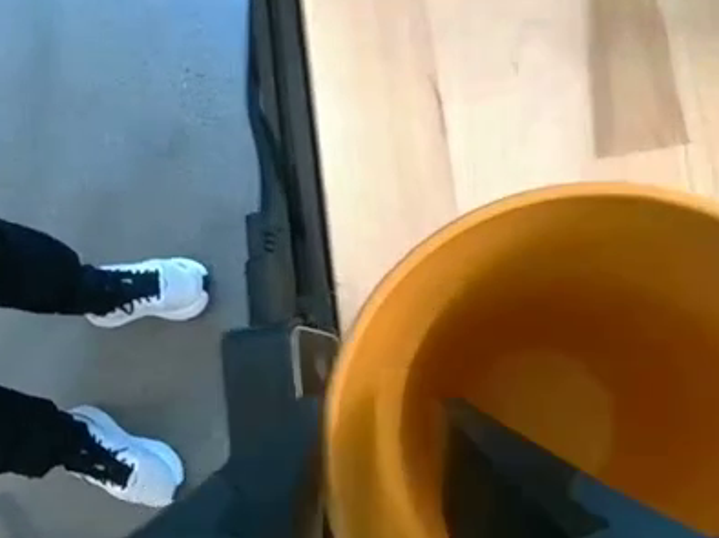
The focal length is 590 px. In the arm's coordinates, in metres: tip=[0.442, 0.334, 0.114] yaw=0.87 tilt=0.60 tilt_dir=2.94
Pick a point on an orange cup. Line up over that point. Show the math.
Orange cup: pixel (599, 309)
Going straight down, the gripper lands at: (384, 421)
Error right in the image: about 0.043 m
Error up in the image: about 0.025 m
Image right, in the arm's axes = (cos(yaw), sin(yaw)) = (cos(0.87), sin(0.87)) = (0.645, 0.764)
Image up, in the arm's axes = (-sin(yaw), cos(yaw)) = (-0.764, 0.645)
Move = error right * image right + error up * image up = 0.043 * (0.645, 0.764) + 0.025 * (-0.764, 0.645) = (0.009, 0.049) m
New position = tip + move = (0.442, 0.334) + (0.009, 0.049) = (0.451, 0.383) m
Distance to move = sqrt(0.009^2 + 0.049^2) = 0.050 m
Lined up to begin with (within 0.02 m)? 0.050 >= 0.02, so no
